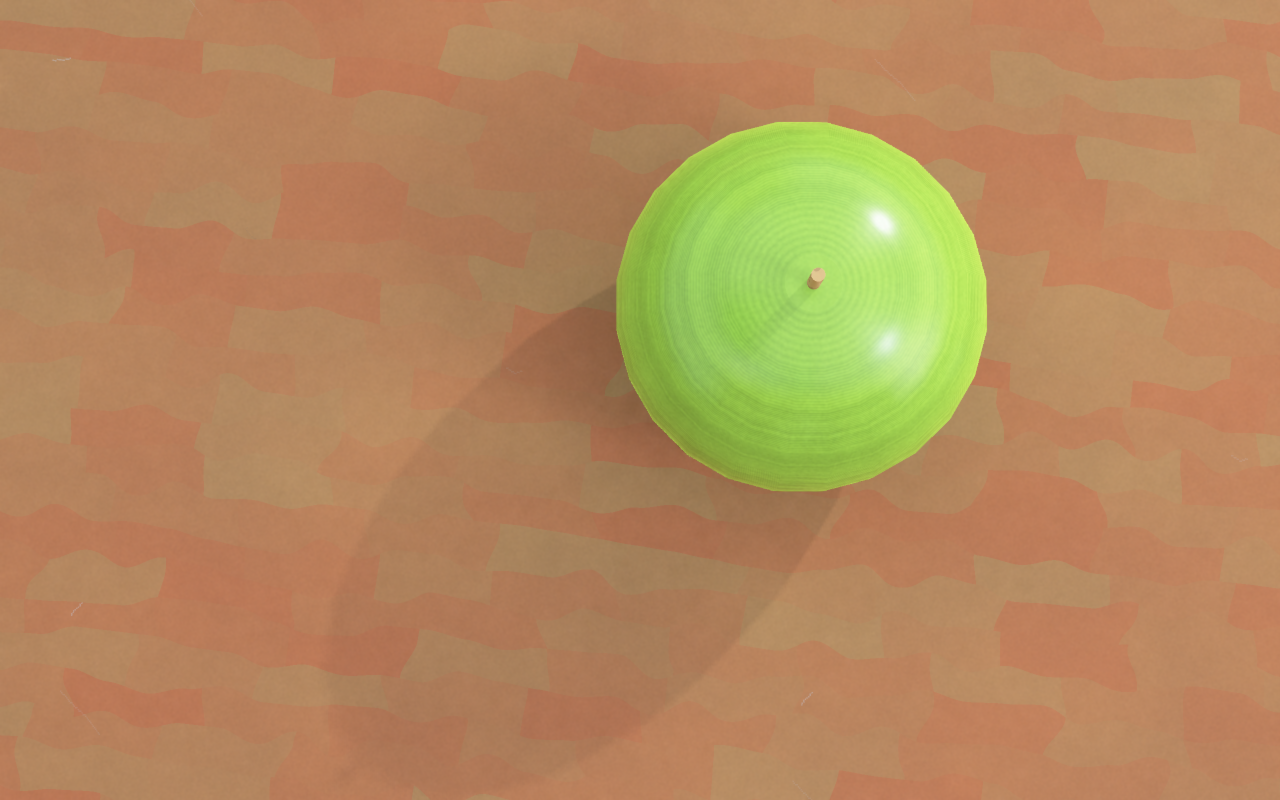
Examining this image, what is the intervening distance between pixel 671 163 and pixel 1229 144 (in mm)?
120

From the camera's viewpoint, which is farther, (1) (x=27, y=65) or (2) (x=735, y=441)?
(1) (x=27, y=65)

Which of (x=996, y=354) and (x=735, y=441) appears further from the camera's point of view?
(x=996, y=354)

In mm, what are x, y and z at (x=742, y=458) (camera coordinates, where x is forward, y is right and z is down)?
(392, 19, 11)

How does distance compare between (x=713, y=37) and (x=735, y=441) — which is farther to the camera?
(x=713, y=37)

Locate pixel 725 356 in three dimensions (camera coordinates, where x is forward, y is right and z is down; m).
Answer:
(0.380, 0.016, -0.008)

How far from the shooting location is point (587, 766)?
43.5cm

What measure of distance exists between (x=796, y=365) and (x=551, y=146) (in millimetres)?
97

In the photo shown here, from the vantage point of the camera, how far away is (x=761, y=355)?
0.377m

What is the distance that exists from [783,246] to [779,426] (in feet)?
0.109

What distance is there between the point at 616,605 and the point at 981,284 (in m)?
0.105

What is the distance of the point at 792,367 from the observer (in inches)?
14.85

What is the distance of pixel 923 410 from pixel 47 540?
0.616 ft

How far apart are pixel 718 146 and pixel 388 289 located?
3.40 inches

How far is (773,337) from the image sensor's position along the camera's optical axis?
0.377 m

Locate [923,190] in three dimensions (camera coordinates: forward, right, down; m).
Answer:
(0.390, 0.053, -0.039)

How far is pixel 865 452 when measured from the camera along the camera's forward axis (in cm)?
39.0

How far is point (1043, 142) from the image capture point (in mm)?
447

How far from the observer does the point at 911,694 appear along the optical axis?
43.6cm

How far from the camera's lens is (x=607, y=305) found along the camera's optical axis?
444 mm

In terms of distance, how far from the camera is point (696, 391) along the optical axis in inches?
15.18
